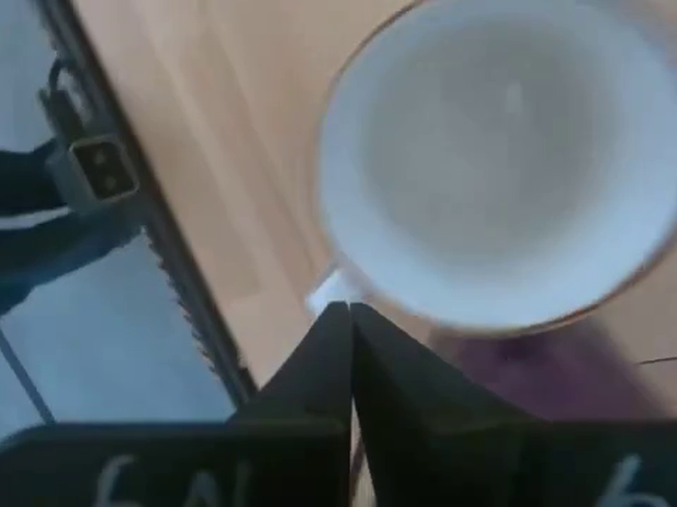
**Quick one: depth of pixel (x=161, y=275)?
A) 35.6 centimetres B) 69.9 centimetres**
A) 35.6 centimetres

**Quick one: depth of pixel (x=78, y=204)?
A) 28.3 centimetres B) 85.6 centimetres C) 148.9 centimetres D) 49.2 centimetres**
A) 28.3 centimetres

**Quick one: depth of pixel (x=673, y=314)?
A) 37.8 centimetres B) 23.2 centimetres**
B) 23.2 centimetres

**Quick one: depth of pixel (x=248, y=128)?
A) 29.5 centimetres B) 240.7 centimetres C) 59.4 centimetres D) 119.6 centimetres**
A) 29.5 centimetres

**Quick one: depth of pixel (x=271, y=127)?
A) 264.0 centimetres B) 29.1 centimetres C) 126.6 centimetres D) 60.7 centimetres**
B) 29.1 centimetres

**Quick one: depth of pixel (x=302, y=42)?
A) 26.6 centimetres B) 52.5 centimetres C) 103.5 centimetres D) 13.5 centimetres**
A) 26.6 centimetres

